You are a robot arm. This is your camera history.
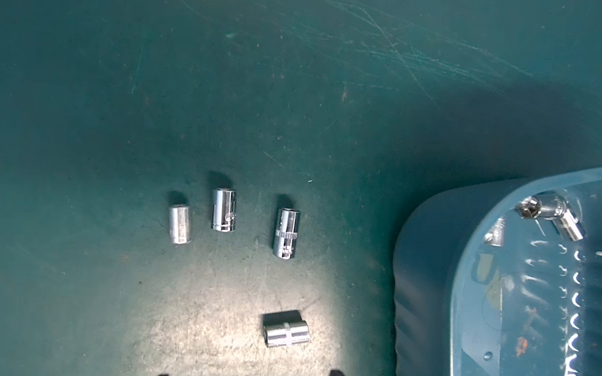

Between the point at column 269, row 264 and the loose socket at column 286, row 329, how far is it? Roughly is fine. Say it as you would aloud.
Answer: four centimetres
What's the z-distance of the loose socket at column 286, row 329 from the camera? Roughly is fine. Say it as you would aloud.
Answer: nineteen centimetres
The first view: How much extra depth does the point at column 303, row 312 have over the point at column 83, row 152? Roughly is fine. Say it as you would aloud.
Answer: five centimetres
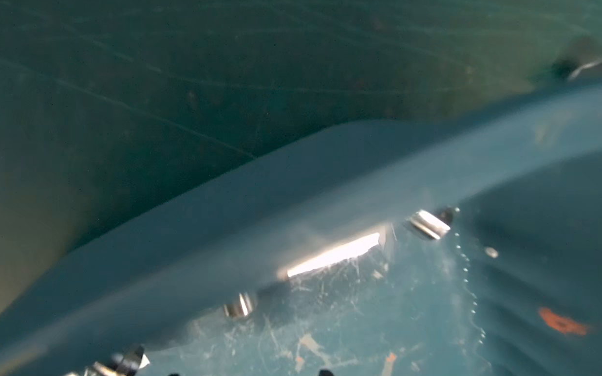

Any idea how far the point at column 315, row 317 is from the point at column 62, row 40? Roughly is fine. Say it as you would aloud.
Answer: eleven centimetres
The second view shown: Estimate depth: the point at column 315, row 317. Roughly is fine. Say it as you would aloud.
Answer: twelve centimetres
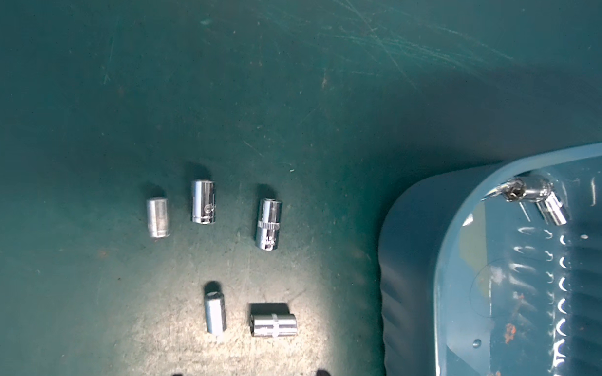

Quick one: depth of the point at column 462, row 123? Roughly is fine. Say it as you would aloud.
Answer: twenty-two centimetres
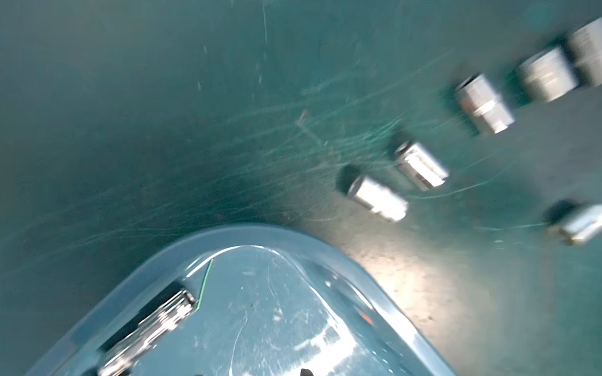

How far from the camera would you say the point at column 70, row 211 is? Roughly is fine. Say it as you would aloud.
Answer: fourteen centimetres
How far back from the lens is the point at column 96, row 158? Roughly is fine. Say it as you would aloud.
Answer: fourteen centimetres
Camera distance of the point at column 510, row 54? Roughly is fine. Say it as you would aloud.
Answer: seventeen centimetres
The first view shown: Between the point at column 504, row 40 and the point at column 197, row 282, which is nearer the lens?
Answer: the point at column 197, row 282
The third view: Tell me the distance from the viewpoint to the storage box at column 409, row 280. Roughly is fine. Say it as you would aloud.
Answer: sixteen centimetres
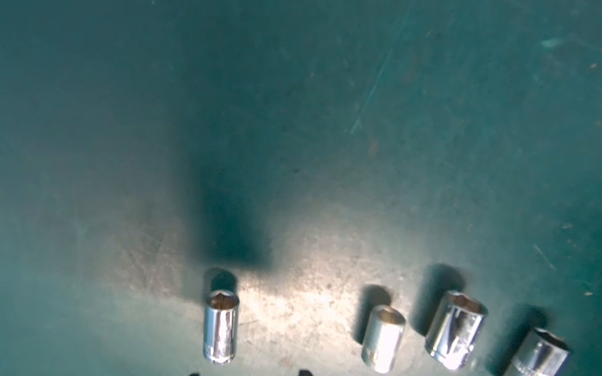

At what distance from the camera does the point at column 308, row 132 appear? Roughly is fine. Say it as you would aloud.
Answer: ten centimetres
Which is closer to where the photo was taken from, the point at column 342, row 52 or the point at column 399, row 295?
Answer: the point at column 342, row 52
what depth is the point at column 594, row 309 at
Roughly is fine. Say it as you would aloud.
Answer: fourteen centimetres
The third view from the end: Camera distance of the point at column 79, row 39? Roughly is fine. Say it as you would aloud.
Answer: fourteen centimetres
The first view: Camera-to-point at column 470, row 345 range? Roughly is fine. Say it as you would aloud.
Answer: twenty-four centimetres
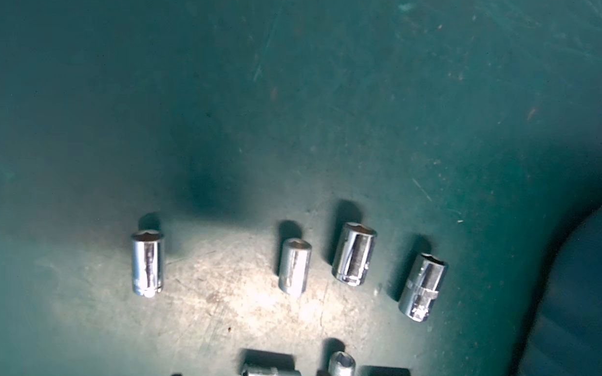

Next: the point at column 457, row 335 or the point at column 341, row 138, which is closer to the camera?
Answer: the point at column 341, row 138
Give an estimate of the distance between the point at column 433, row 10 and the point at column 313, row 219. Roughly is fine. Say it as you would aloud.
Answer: eight centimetres
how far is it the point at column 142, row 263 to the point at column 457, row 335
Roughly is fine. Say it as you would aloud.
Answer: fifteen centimetres
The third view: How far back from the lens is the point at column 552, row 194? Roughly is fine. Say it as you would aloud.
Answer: twenty-three centimetres
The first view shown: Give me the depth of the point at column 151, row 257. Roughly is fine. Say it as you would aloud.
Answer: seventeen centimetres
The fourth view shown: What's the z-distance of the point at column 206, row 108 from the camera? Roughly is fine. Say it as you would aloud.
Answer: fifteen centimetres
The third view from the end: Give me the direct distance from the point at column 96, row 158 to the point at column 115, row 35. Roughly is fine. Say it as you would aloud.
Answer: five centimetres
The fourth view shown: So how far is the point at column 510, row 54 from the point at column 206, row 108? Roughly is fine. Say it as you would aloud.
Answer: fourteen centimetres
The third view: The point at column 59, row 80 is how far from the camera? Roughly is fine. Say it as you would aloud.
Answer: fourteen centimetres
